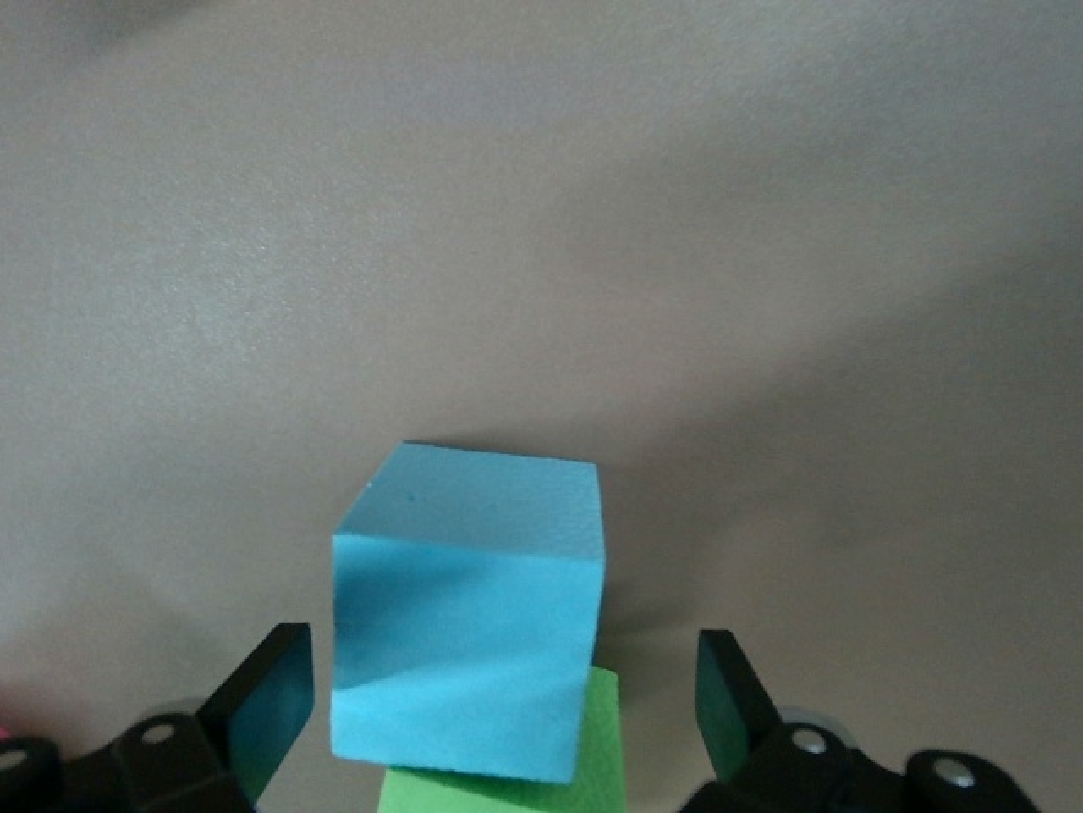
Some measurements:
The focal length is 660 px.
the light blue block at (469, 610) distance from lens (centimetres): 14.1
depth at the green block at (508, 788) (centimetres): 15.9
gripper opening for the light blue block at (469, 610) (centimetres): 5.7
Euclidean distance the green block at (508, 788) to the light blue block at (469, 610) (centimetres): 5.3
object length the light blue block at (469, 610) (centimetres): 8.1
